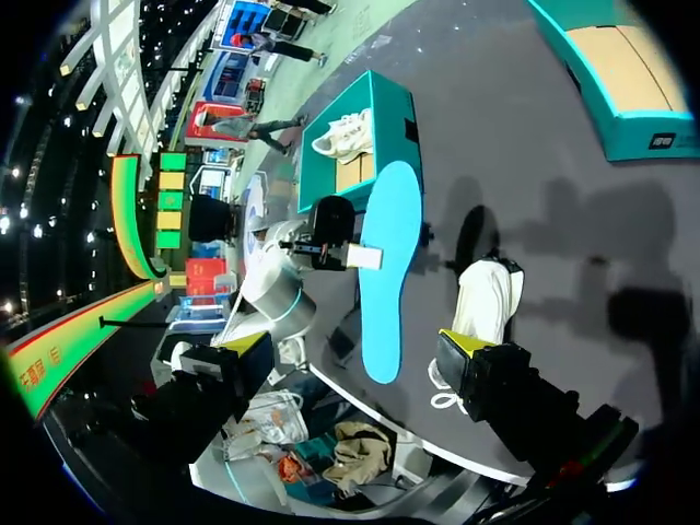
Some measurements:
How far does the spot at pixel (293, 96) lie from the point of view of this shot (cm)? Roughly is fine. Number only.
355
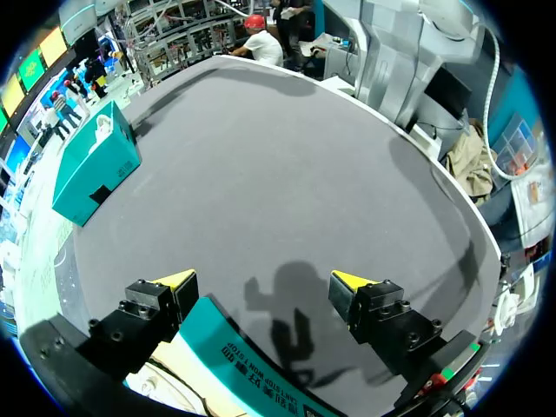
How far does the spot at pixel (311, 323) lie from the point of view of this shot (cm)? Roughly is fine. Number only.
24
